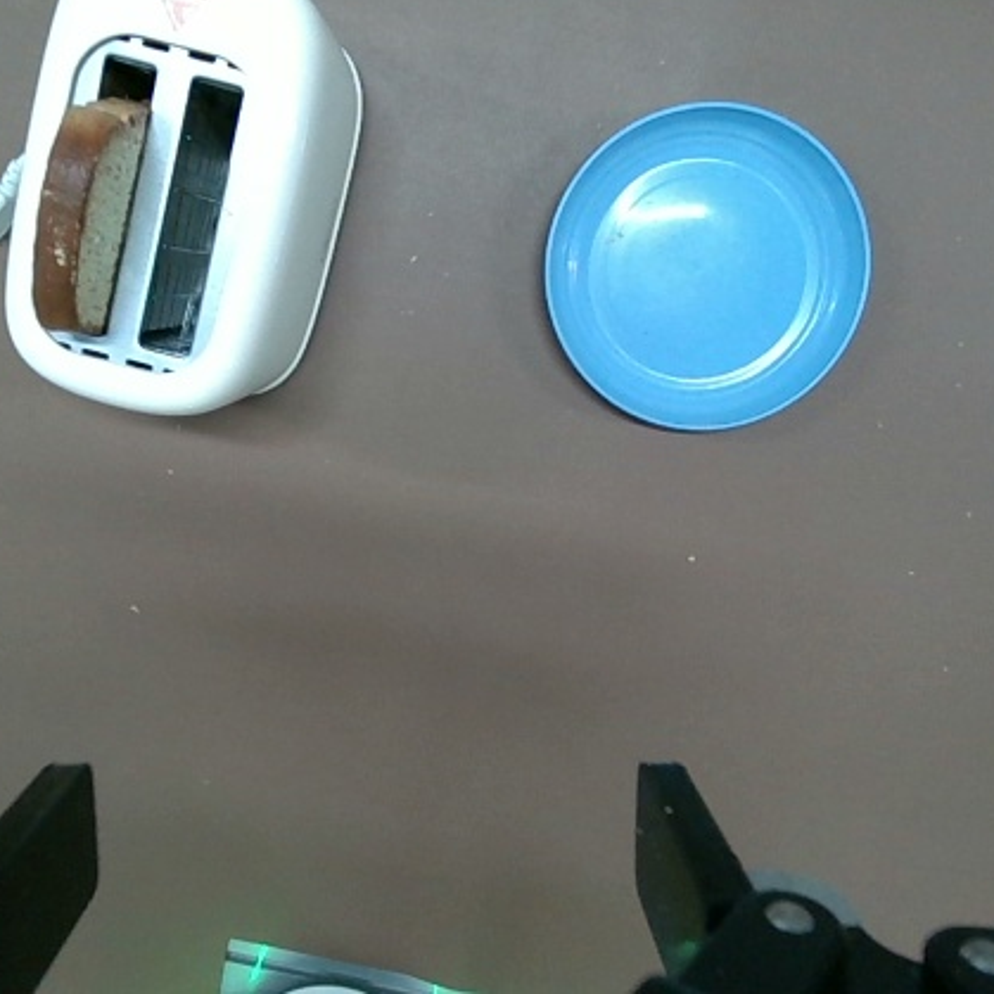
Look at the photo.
Query: Aligning with the slice at (100, 138). Lateral correction? Vertical correction? Roughly is fine.
Result: left by 13 centimeters, up by 17 centimeters
Query: Is it a move to the right to line the TCP up with the toaster at (174, 22)? Reply YES or NO.
Result: NO
Query: In the wrist camera image, does the gripper need to move up or down to point straight at the toaster at (174, 22)?
Result: up
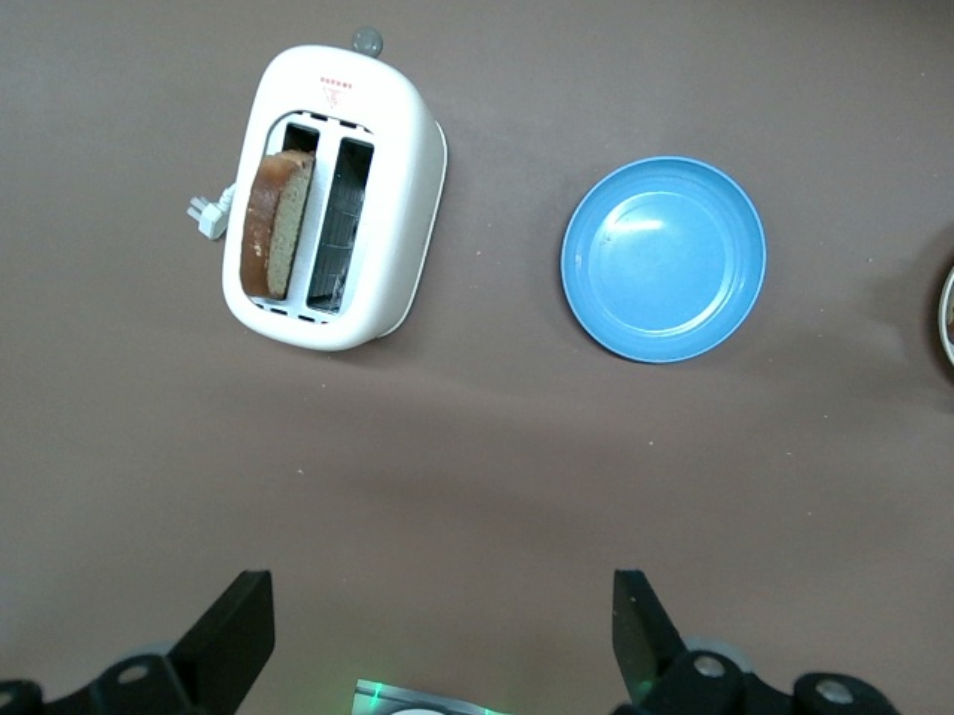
Query: Aligning with the toaster at (330, 103). Lateral correction? Vertical correction? Roughly is fine.
Result: left by 10 centimeters, up by 23 centimeters
Query: Is it a move to the right to line the TCP up with the slice at (283, 179)? Reply YES or NO.
Result: NO
Query: In the wrist camera image, does the gripper need to move up or down to point straight at the slice at (283, 179)?
Result: up
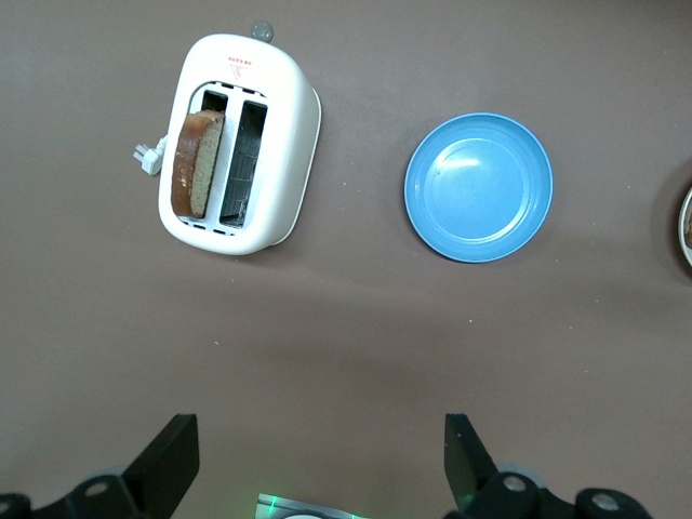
Query: Aligning with the slice at (200, 134). Lateral correction? Vertical correction? Roughly is fine.
Result: left by 13 centimeters, up by 16 centimeters
Query: Is it a move to the right to line the TCP up with the toaster at (236, 76)? Reply YES or NO.
Result: NO
Query: In the wrist camera image, does the gripper need to move up or down to point straight at the toaster at (236, 76)?
Result: up
